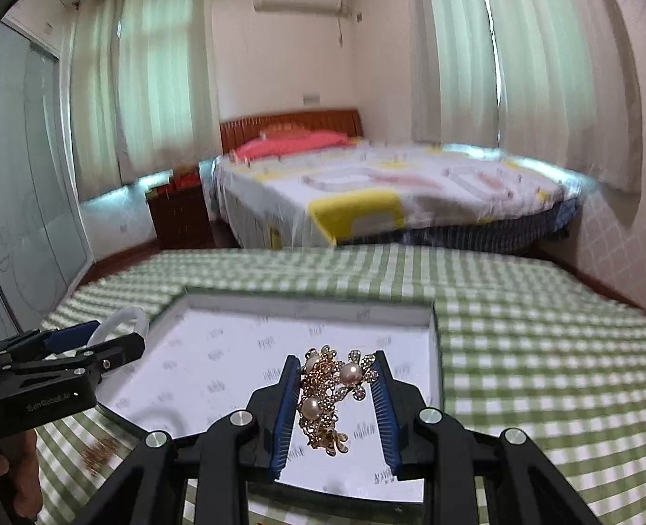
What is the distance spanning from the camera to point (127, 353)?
0.152 m

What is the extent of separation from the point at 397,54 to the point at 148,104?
2105 millimetres

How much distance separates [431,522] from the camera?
3.6cm

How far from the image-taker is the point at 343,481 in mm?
160

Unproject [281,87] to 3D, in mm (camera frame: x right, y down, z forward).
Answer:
(-401, -1675, 2350)

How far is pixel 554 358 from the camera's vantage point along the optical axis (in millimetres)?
226

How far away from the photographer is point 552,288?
37.1 centimetres

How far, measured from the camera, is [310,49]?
2.280 meters

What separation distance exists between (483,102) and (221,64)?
2137 mm

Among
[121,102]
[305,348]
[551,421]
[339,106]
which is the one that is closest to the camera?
[551,421]

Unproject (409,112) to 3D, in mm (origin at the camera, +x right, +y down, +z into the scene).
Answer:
(700, -1269, 2092)

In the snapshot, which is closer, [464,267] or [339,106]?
[464,267]

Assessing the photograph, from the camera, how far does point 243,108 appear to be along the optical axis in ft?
7.489

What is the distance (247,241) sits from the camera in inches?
48.35

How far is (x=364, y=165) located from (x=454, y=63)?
3.987 feet

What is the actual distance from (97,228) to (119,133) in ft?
2.845

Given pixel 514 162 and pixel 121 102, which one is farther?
pixel 121 102
